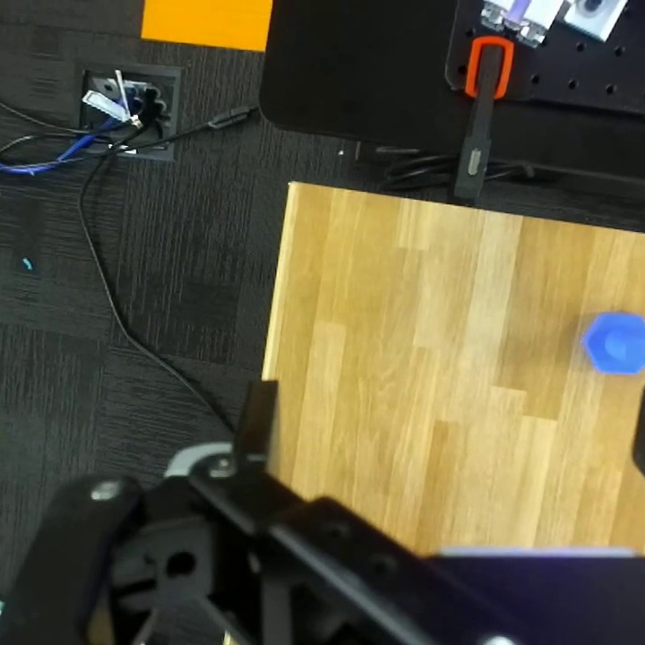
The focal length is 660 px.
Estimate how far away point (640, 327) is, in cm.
47.1
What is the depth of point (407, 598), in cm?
7.8
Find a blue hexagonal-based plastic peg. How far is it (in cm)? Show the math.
Position in the image: (620, 343)
Endpoints: (619, 313), (619, 374)
Span in the image = 374 − 313 = 61 px
Physical span ≈ 4.5 cm
Distance from the camera = focal length × physical span ÷ span in the image = 660 × 4.5 ÷ 61 = 48.7 cm
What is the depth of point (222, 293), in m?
1.338
